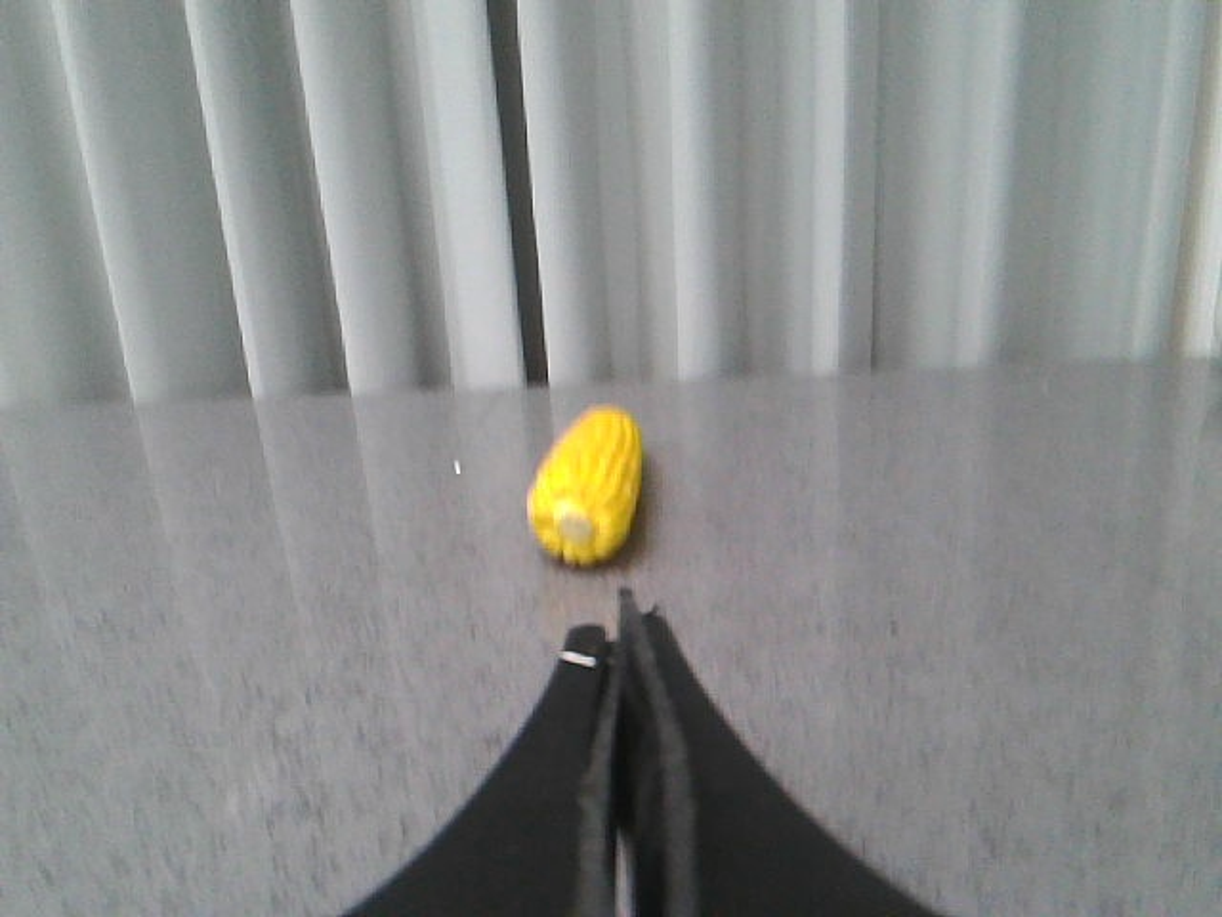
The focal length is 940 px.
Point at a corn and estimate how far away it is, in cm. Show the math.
Location: (587, 482)
Endpoints: (539, 467), (637, 500)
Apparent size = √((637 − 539)² + (500 − 467)²) = 103 px
Real size ≈ 5.2 cm
Distance = focal length × real size / apparent size = 940 × 5.2 / 103 = 47.5 cm
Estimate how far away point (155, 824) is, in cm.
30.0
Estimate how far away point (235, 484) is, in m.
0.608
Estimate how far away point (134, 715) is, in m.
0.360
